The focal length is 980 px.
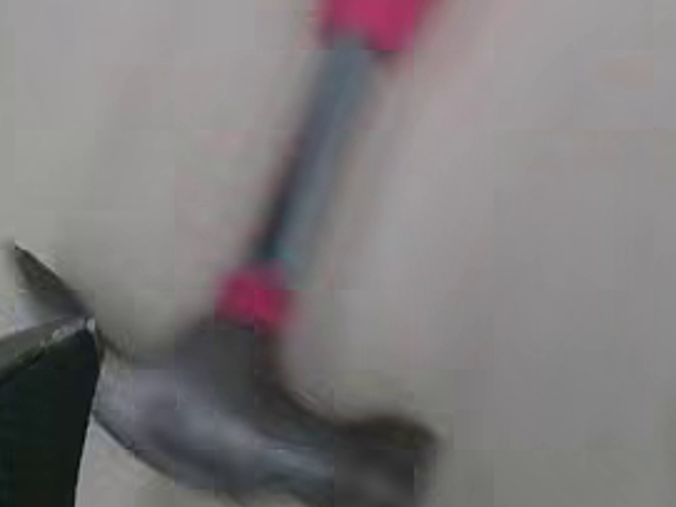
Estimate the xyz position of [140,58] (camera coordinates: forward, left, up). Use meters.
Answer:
(0.174, 0.035, 0.034)

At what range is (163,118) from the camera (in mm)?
169

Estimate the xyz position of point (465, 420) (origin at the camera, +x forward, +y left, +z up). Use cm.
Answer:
(14.3, -1.9, -2.4)

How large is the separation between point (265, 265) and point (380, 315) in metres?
0.019

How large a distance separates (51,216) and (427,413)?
0.234 ft

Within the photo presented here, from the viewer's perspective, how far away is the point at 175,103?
170 millimetres

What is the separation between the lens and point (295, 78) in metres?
0.168

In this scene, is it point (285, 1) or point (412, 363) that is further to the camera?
point (285, 1)

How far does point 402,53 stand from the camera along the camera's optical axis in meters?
0.160

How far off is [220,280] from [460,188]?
0.134ft

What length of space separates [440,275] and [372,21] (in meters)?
0.042

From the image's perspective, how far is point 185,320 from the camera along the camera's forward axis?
0.509 ft

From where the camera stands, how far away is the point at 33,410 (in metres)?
0.084

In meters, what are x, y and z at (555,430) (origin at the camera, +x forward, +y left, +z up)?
(0.140, -0.031, -0.025)

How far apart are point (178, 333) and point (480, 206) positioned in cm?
5.1

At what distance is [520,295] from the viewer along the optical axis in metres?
0.149

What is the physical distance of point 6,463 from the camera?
0.076 meters

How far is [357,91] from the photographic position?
0.531 feet
